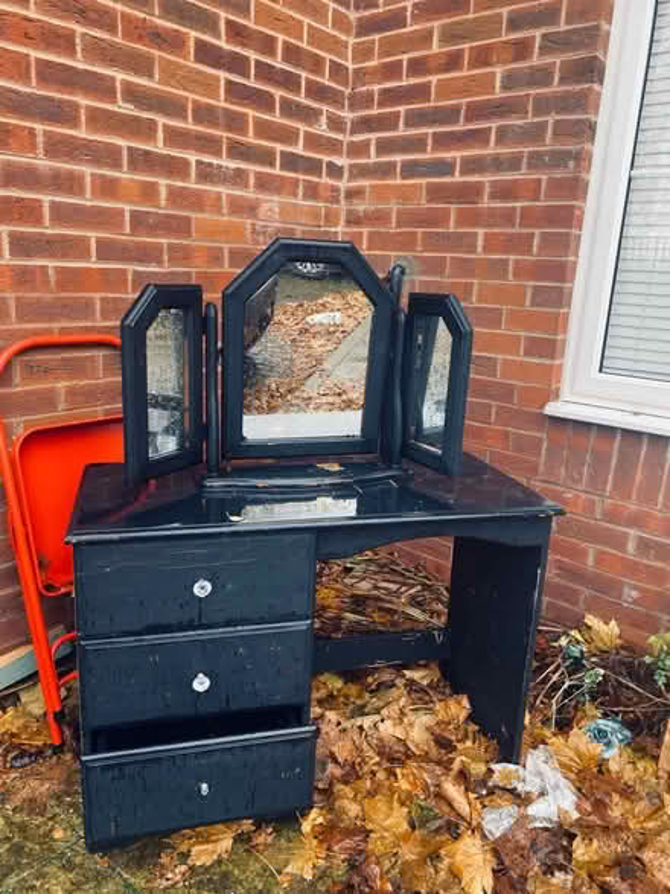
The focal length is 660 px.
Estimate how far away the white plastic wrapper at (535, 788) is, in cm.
195.3
